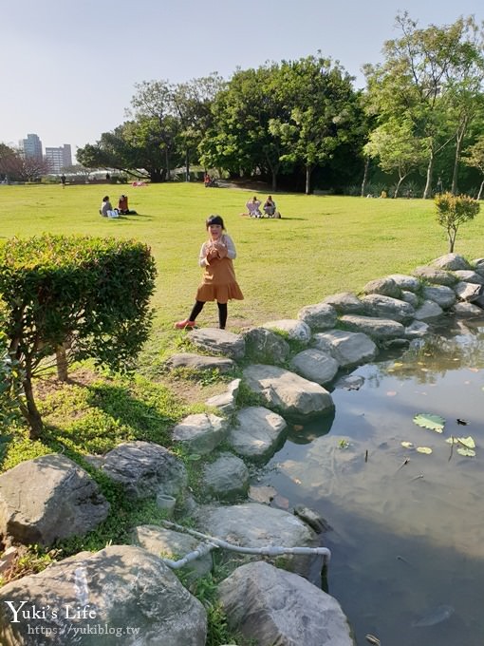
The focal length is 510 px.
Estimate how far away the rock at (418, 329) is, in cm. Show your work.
Edges: (405, 328), (428, 328)
Physical size ≈ 37.9 cm
Size in the image = 428 − 405 = 23 px
Depth = focal length × physical size ÷ size in the image = 510 × 37.9 ÷ 23 = 840.4 cm
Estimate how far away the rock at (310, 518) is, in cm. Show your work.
Edges: (297, 505), (327, 531)
Physical size ≈ 29.7 cm
Size in the image = √((327 − 297)² + (531 − 505)²) = 40 px
Depth = focal length × physical size ÷ size in the image = 510 × 29.7 ÷ 40 = 378.7 cm
